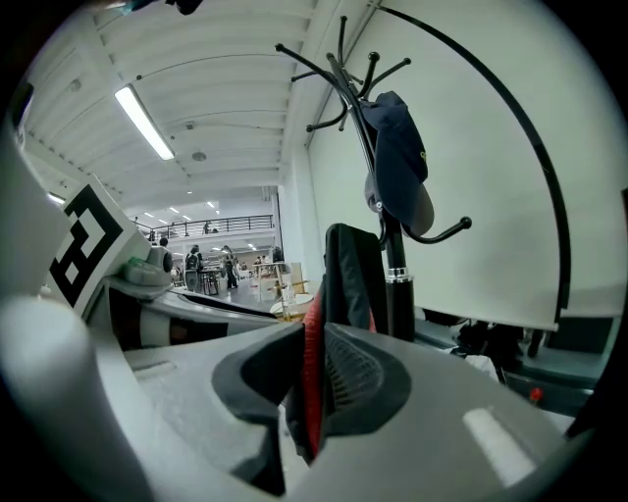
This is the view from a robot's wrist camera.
What distance is the spot at pixel [446, 225] from the camera at? Answer: 0.43 m
depth from camera for the spot at pixel [243, 166] Answer: 2.46 m
Compute the depth of the spot at pixel [231, 161] in camera coordinates. Answer: 2.22 m
dist the spot at pixel [329, 223] to the spot at pixel [361, 164]? Answer: 0.69 m
camera to the spot at pixel [180, 218] distance pls Answer: 3.60 m
What is the direct line distance between the spot at pixel [446, 225] and the spot at pixel [180, 218]? Answer: 5.72 m
Tell me whether the spot at pixel [319, 130] is closer to the camera than the spot at pixel [361, 164]. Answer: nope
Tell me the distance from the camera to the spot at pixel [329, 223]. Answer: 1.46 m
